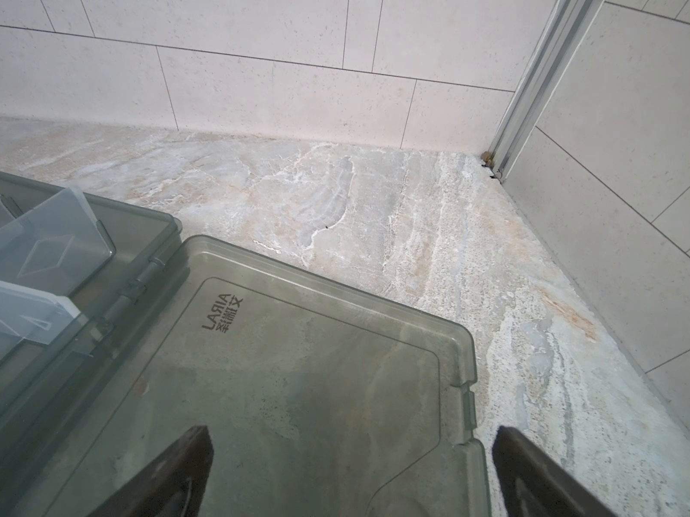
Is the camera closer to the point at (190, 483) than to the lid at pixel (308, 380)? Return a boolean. true
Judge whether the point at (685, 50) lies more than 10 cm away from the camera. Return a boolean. true
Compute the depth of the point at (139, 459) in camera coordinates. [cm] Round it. 14 cm or so.
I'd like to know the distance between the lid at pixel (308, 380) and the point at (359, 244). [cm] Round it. Around 13 cm, point to point.
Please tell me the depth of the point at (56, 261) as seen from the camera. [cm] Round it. Somewhere near 19 cm.
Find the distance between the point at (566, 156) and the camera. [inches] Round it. That's 13 in.
